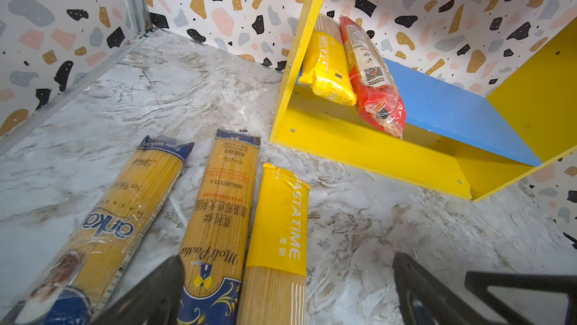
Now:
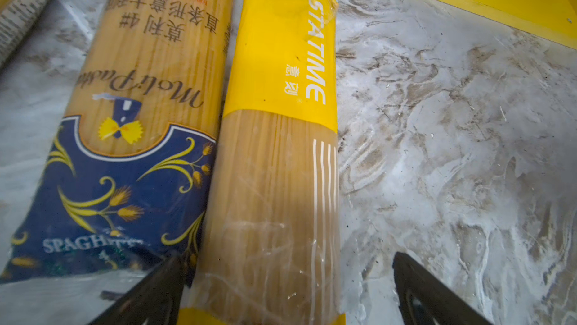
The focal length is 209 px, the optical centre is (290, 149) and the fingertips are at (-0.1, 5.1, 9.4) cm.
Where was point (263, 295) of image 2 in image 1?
out of view
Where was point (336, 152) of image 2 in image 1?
[305, 287]
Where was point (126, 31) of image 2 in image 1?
[206, 224]
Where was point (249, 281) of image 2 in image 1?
out of view
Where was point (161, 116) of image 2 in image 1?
[219, 272]
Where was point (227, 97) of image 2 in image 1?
[248, 255]
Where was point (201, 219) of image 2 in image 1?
out of view
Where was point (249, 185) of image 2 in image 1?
[259, 312]
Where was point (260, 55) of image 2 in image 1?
[266, 232]
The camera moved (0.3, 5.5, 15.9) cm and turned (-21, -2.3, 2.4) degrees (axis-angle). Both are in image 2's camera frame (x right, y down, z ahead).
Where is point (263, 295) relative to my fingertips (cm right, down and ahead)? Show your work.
Same point in image 1: out of view, so can't triangulate
Depth ≈ 9.3 cm
Right of the camera ≈ -1.2 cm
Down from the camera ≈ 6.1 cm
From the fingertips = (right, down, depth) - fingertips = (-1.2, 6.1, 9.3) - (-0.1, 5.1, 9.4) = (-1.1, 1.0, -0.1) cm
Would the fingertips close on that exact spot? yes
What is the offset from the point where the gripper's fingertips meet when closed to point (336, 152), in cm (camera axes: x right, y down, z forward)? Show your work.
Same point in image 1: (305, 287)
Lens distortion: small, but non-square pixels can throw off triangulation
Depth ≈ 13.8 cm
Right of the camera = (x - centre x) * depth / focal length = (336 - 290) * 13.8 / 209 = 3.0 cm
Down from the camera = (y - centre y) * depth / focal length = (152 - 149) * 13.8 / 209 = 0.2 cm
From the fingertips = (right, down, depth) - fingertips = (3.0, 0.2, 13.8) - (-0.1, 5.1, 9.4) = (3.1, -4.9, 4.4) cm
Would the fingertips close on that exact spot? no
